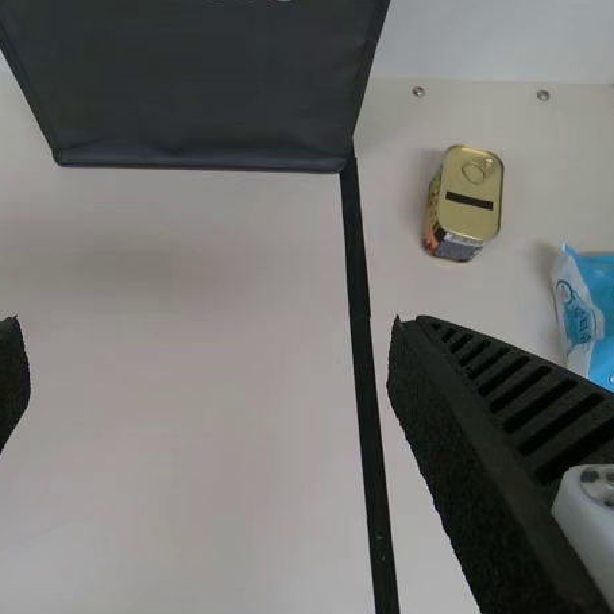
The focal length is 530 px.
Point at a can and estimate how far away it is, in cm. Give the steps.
Position in the image: (466, 190)
Edges: (459, 261), (469, 147)
Size in pixels = sqrt((469 - 459)^2 + (261 - 147)^2) = 114 px
True size: about 10.9 cm
Depth = focal length * true size / size in pixels = 530 * 10.9 / 114 = 50.7 cm
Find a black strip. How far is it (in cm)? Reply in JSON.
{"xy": [351, 248], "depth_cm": 50.2}
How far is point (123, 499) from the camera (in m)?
0.406
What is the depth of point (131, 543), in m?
0.393
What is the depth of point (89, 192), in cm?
52.2
